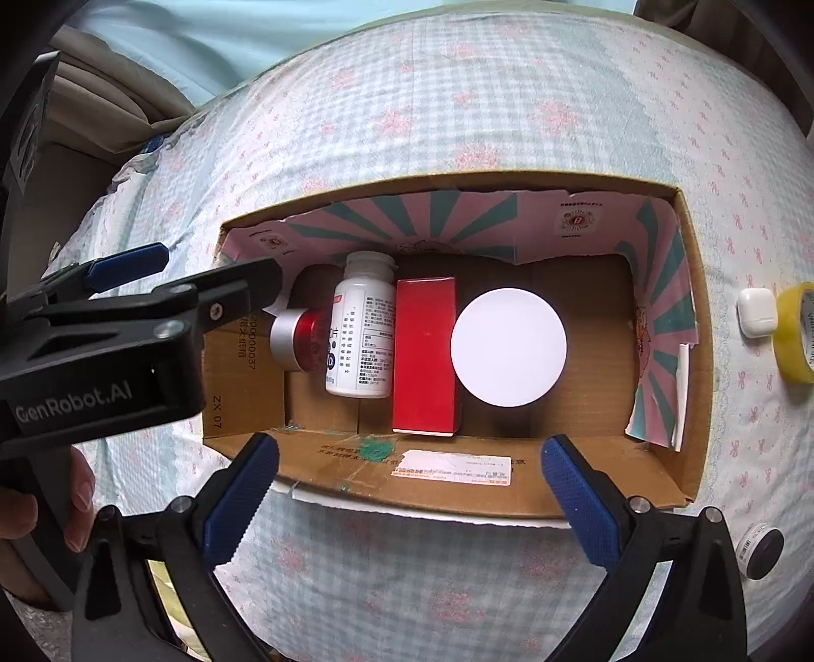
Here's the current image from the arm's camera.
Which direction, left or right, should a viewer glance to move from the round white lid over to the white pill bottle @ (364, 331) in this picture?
left
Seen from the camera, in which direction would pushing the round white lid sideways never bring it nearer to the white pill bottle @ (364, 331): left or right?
right
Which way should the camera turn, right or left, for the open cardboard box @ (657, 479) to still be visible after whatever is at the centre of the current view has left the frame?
right
